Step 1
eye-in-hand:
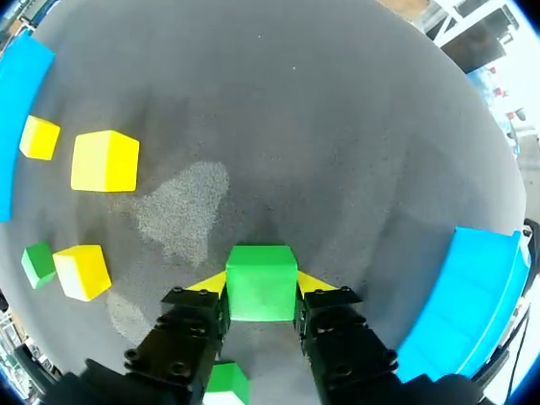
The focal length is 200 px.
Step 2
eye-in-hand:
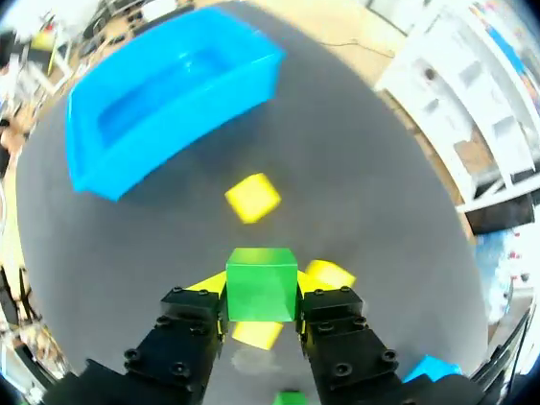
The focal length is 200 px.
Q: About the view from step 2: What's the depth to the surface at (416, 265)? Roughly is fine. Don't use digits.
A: Nineteen centimetres
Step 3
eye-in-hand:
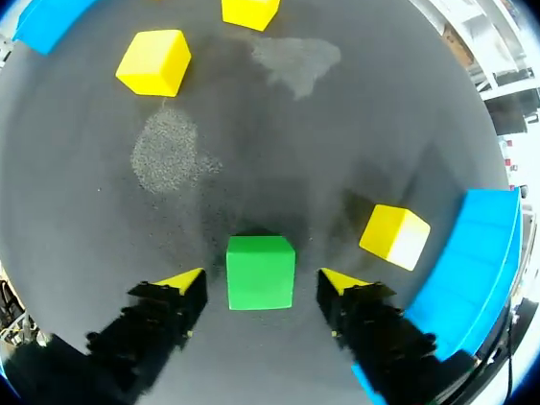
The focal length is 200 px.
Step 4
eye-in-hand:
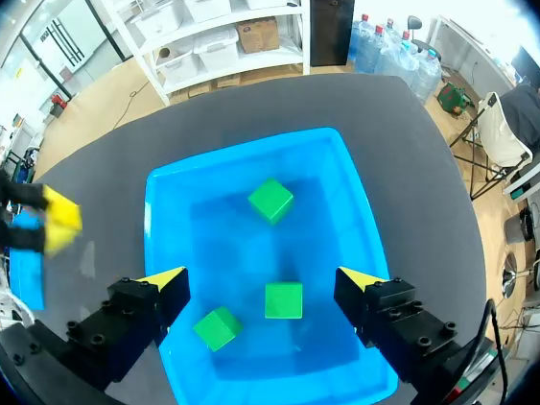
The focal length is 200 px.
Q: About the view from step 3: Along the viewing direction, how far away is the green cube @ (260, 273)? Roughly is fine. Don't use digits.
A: Eight centimetres
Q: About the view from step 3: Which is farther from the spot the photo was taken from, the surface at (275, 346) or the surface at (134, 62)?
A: The surface at (275, 346)
